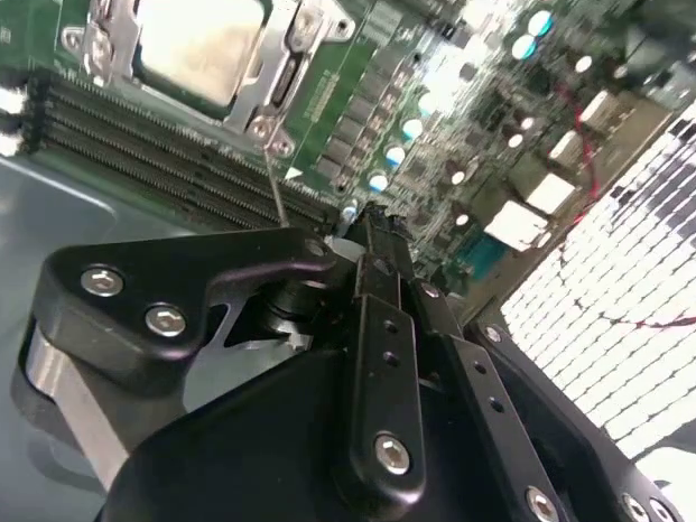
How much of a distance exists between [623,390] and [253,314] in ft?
0.36

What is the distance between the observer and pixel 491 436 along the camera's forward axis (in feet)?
0.24

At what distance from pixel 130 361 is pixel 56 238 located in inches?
6.54

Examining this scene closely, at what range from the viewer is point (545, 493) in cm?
6.7

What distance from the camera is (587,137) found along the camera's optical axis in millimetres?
181

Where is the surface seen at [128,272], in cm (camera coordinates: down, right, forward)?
(0.2, -3.7, 7.4)

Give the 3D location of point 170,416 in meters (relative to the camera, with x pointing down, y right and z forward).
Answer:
(0.024, -0.027, 0.067)

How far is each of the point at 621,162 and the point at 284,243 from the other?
0.14 m

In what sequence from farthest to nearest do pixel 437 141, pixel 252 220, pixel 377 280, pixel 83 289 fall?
1. pixel 252 220
2. pixel 437 141
3. pixel 377 280
4. pixel 83 289

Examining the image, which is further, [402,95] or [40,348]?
[402,95]

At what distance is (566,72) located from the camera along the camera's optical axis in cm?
17.9

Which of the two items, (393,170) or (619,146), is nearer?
(619,146)

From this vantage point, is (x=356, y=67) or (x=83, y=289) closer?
(x=83, y=289)

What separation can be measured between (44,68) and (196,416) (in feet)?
0.62

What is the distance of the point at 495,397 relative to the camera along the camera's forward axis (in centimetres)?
8.5

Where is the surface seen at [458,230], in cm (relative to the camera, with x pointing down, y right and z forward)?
(-1.5, 5.6, 22.3)

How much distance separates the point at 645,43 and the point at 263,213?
17.5cm

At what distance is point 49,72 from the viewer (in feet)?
0.60

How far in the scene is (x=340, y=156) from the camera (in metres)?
0.20

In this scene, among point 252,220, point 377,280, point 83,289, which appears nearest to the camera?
point 83,289

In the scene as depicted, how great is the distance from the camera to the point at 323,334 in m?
0.11

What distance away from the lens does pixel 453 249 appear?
0.23m

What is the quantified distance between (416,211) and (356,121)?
0.178 feet
